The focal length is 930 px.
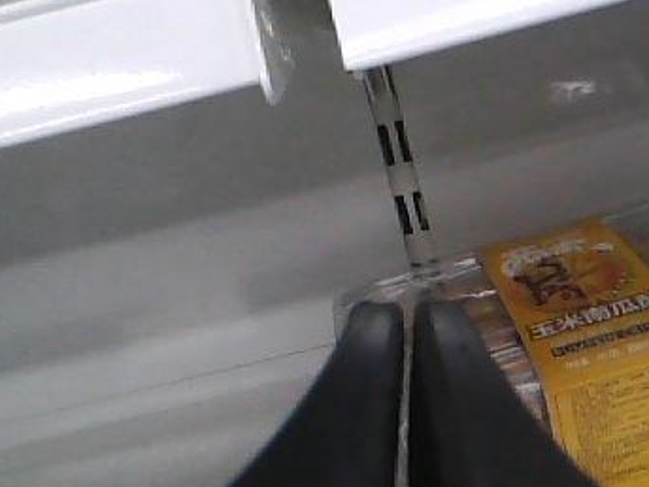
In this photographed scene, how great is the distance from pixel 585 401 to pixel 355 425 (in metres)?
0.327

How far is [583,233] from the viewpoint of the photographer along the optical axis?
0.497 metres

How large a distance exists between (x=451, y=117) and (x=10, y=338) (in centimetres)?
32.1

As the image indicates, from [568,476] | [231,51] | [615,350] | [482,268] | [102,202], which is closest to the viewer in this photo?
[568,476]

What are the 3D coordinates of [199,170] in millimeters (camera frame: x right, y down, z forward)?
(-78, -46, 591)

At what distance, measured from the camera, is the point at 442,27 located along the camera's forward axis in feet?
0.616

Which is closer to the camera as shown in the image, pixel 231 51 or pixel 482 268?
pixel 231 51

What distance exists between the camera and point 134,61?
223 mm

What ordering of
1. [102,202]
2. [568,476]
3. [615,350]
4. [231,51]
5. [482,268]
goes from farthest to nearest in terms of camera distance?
[102,202], [482,268], [615,350], [231,51], [568,476]

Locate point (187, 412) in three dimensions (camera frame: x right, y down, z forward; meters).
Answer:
(-0.087, 0.108, 0.635)

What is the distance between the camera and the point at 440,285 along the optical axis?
499mm

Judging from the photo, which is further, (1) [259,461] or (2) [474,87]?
(2) [474,87]

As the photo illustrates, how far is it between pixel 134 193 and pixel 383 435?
53.0 cm

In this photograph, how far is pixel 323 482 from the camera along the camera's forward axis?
79 millimetres

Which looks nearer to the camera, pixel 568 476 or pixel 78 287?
pixel 568 476

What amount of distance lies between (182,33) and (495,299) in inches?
11.05

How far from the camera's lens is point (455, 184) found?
57.8 cm

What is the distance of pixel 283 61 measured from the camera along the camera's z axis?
0.769ft

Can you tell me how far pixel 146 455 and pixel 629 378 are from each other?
0.326m

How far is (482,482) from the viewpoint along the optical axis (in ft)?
0.258

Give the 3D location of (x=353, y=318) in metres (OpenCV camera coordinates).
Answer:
(0.004, 0.009, 0.111)

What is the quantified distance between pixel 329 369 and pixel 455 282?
0.405 meters

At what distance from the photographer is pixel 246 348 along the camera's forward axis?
0.633 meters
